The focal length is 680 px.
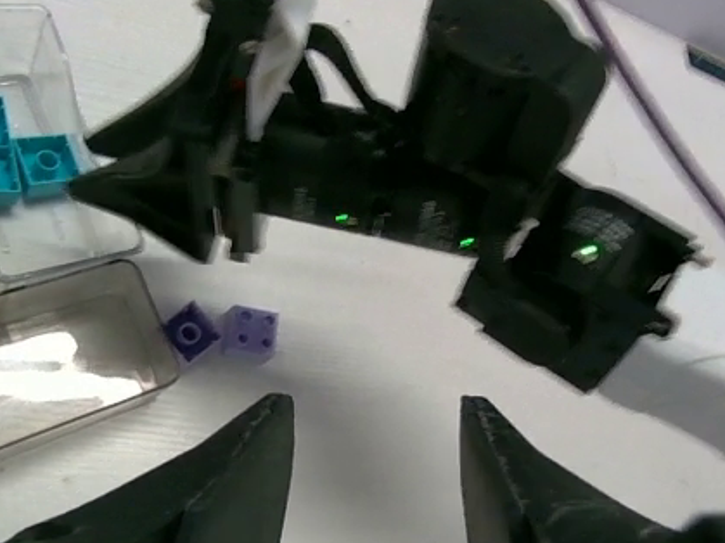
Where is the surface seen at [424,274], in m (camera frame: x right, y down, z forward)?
(0.052, 0.003, 0.563)

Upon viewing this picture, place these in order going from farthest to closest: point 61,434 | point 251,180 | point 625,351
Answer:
point 61,434 > point 251,180 > point 625,351

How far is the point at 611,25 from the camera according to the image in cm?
80.7

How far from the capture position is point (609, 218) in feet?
0.896

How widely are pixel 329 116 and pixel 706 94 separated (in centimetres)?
73.3

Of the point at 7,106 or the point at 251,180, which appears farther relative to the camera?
the point at 7,106

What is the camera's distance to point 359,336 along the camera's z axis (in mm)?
517

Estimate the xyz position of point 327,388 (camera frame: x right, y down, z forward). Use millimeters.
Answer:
(-25, 85, 491)

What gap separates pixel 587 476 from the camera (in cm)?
57.2

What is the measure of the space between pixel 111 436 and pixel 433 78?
0.301 m

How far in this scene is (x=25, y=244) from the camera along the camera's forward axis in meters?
0.434

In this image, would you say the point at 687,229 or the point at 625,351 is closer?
the point at 625,351

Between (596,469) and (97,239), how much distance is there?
44.4 cm

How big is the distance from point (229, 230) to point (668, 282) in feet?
0.639

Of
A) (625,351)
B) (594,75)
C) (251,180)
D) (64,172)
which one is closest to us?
(594,75)

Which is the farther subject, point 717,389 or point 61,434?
point 61,434

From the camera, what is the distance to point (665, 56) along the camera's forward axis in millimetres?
837

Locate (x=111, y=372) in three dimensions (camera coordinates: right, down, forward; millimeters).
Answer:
(-157, 64, 430)

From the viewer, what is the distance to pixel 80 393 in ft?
1.370

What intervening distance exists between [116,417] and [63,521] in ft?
1.204

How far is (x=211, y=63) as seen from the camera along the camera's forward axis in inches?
10.22

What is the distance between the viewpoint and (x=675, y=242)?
0.893 feet

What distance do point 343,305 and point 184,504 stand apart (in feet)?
1.430
